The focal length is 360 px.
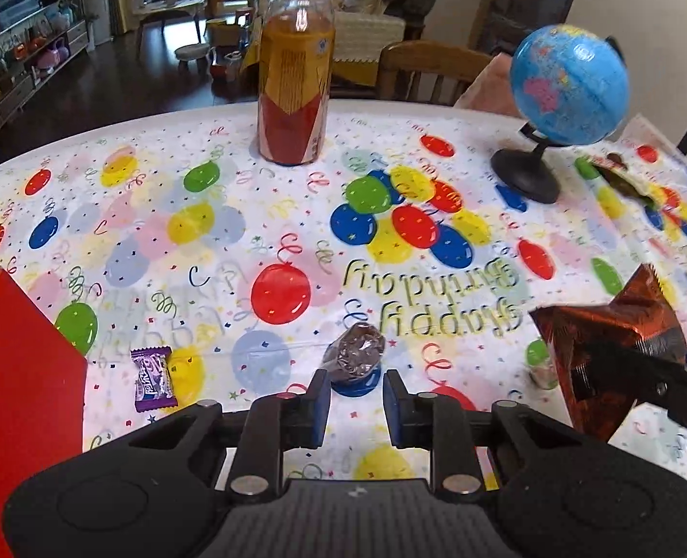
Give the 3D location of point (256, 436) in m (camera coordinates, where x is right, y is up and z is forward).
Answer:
(-0.021, -0.037, 0.078)

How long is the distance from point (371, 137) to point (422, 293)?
0.217 m

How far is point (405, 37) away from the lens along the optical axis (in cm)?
158.7

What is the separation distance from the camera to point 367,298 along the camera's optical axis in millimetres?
261

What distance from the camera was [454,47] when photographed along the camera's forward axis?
0.642 m

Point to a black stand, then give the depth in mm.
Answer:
(527, 176), 375 mm

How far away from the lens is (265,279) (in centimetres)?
26.2

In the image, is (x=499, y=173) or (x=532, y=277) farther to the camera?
(x=499, y=173)

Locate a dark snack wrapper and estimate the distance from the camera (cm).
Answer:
(621, 173), 41.0 cm

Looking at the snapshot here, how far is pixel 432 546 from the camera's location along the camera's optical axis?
0.043m

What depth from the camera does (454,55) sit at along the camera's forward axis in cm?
65.3

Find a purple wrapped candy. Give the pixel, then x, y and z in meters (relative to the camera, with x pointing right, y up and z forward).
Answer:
(152, 379), at (-0.119, -0.061, 0.197)

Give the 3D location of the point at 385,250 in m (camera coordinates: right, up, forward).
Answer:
(0.034, 0.023, 0.291)

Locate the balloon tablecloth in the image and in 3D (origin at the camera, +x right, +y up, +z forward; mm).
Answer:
(215, 270), at (-96, 7, 261)

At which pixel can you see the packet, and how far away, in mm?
[609, 324], 126 mm

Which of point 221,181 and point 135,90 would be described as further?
point 135,90

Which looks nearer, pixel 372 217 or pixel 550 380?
pixel 550 380

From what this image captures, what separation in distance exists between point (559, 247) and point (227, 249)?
1.036 ft

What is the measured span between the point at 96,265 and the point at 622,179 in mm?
666

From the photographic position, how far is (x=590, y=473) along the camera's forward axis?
5.0 cm

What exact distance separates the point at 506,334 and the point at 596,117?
228mm

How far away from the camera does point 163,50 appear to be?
98.50 inches

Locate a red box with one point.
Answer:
[22,405]
